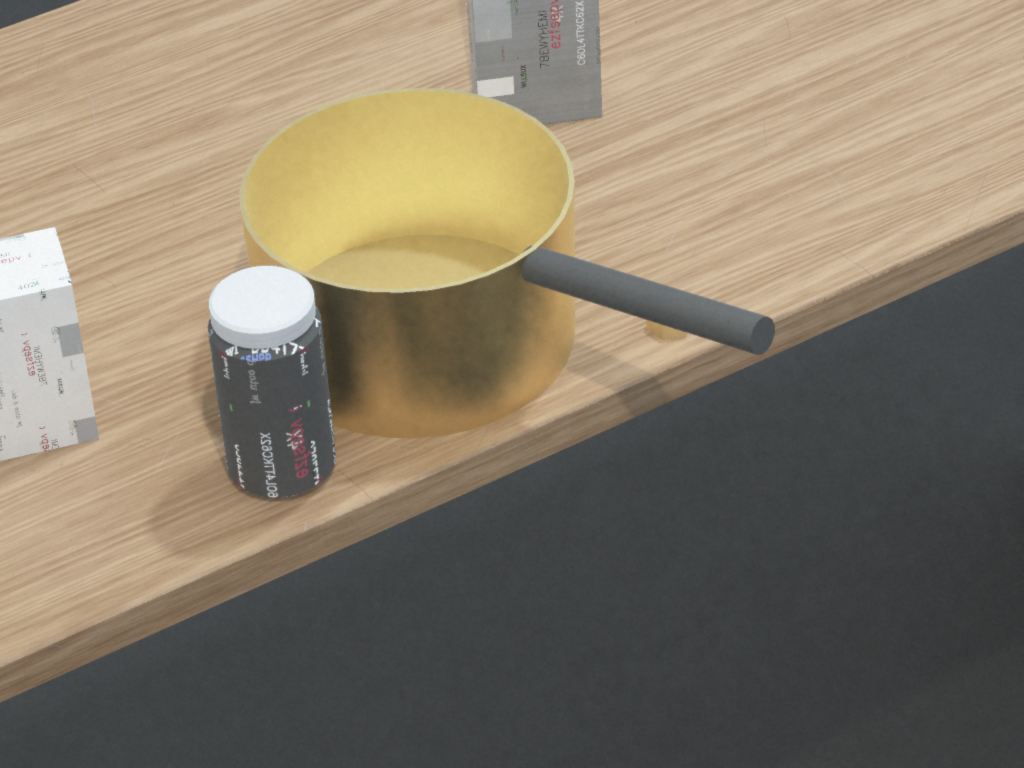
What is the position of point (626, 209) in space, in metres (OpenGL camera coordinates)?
(0.074, 0.113, -2.006)

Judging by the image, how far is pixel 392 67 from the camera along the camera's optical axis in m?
2.138

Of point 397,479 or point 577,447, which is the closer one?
point 397,479

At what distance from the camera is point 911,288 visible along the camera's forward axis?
197.1 centimetres

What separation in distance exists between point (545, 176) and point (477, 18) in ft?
0.534

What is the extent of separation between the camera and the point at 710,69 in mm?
2119

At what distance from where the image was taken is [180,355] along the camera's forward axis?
1.915 meters

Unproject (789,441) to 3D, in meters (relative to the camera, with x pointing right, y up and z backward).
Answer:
(0.290, -0.060, -3.240)

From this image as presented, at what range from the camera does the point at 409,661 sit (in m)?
3.023

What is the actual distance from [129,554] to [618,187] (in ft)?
1.443

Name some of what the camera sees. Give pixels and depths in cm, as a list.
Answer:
- jar (271, 381): 174.7 cm

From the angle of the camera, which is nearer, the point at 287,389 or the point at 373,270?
the point at 287,389

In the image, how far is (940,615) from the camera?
3.039m

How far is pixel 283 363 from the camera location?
1741 mm

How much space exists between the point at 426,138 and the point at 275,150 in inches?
4.09

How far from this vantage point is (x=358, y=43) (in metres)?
2.161

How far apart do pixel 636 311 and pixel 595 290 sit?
1.20 inches

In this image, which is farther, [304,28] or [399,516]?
[304,28]
